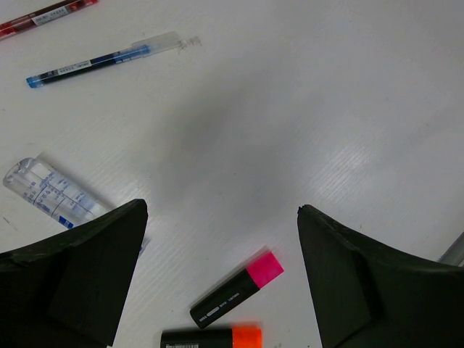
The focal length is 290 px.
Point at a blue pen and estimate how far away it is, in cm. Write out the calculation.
Pixel: (167, 41)
Opposite edges: (28, 83), (179, 38)
Size in pixels = √((179 - 28)² + (83 - 38)²) = 158 px
Real size ≈ 14.3 cm
Depth = focal length × real size / size in pixels = 290 × 14.3 / 158 = 26.2 cm
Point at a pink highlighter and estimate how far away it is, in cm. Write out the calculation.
Pixel: (259, 272)
Opposite edges: (195, 321), (276, 260)
Size in pixels = √((276 - 195)² + (321 - 260)²) = 101 px
Real size ≈ 10.3 cm
Depth = focal length × real size / size in pixels = 290 × 10.3 / 101 = 29.6 cm
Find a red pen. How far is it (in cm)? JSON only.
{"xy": [60, 10], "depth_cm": 25.3}
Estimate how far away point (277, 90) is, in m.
0.299
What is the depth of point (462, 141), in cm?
34.6
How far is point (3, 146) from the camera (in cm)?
25.6
